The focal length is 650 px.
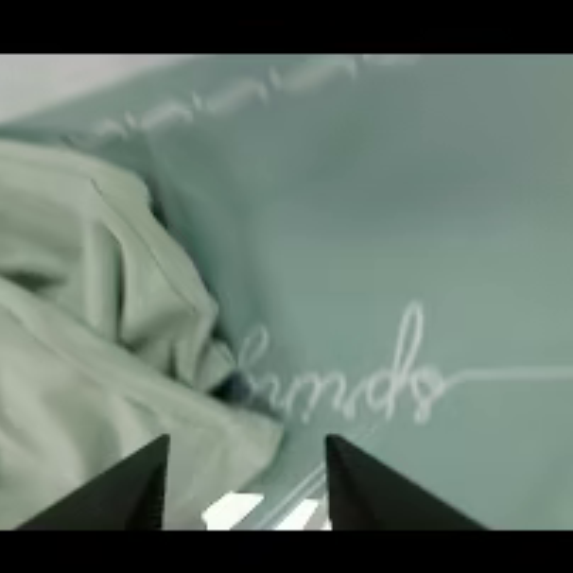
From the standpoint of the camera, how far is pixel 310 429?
27.2cm

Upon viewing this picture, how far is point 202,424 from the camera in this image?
280 millimetres

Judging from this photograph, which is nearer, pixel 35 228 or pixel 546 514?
pixel 546 514

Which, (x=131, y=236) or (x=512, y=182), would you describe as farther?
(x=131, y=236)

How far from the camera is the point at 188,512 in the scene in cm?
29.5

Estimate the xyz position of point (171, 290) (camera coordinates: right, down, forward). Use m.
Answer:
(-0.050, 0.002, 0.283)

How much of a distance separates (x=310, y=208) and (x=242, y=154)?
0.036 m

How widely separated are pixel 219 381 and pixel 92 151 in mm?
119

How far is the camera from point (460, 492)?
0.246 m

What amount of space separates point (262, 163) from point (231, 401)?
10.8 cm

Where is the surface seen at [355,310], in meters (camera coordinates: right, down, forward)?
(0.026, 0.009, 0.249)

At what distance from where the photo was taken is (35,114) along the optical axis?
306 mm

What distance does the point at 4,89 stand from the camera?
1.024ft

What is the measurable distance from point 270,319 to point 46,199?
132mm

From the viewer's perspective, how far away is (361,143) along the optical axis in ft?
0.762

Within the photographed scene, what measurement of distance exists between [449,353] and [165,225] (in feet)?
0.429

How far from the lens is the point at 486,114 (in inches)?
8.32

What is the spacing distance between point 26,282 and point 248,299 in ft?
0.438

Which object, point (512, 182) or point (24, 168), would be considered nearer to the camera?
point (512, 182)

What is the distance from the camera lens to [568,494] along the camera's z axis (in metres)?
0.227

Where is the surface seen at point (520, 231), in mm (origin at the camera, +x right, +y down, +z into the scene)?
(73, -17, 212)
